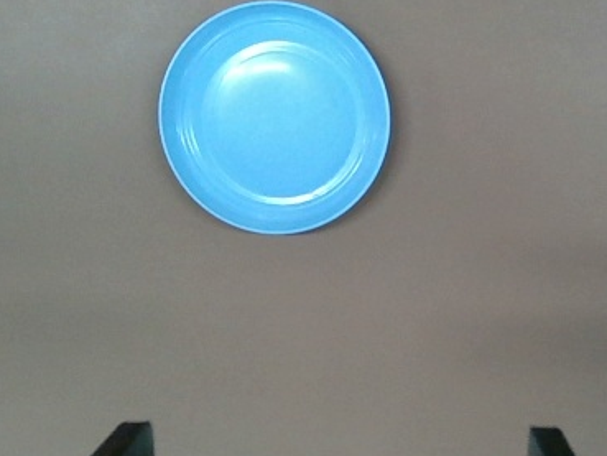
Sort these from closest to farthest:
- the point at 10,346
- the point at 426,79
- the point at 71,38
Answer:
1. the point at 426,79
2. the point at 71,38
3. the point at 10,346

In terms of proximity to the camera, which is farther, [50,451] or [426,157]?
[50,451]

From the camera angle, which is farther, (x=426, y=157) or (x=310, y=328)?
(x=310, y=328)

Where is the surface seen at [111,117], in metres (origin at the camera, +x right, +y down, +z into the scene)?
(-0.170, -0.099, 0.594)

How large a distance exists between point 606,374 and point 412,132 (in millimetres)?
293

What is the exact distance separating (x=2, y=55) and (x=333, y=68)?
0.29 m

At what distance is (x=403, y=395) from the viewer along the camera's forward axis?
605mm

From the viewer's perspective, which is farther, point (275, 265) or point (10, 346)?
point (10, 346)

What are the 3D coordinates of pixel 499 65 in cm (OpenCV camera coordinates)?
(17.0, -14.2, 53.4)

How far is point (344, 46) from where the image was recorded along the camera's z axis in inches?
21.28

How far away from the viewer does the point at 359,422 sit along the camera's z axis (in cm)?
61.7

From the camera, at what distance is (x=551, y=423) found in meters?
0.59

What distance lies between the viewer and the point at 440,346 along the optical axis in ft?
1.94

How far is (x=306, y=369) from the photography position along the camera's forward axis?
614mm

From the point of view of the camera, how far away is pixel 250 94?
0.57 meters

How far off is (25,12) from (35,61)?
0.04 m

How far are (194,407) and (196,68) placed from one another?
320mm

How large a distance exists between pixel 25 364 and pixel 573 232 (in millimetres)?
534

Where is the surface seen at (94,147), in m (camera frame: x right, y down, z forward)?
(-0.186, -0.073, 0.602)

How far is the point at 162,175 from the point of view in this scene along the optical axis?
598 millimetres

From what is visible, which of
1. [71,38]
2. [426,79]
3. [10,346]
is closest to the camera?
[426,79]

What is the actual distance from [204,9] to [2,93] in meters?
0.20

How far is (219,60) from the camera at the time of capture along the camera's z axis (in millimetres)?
561
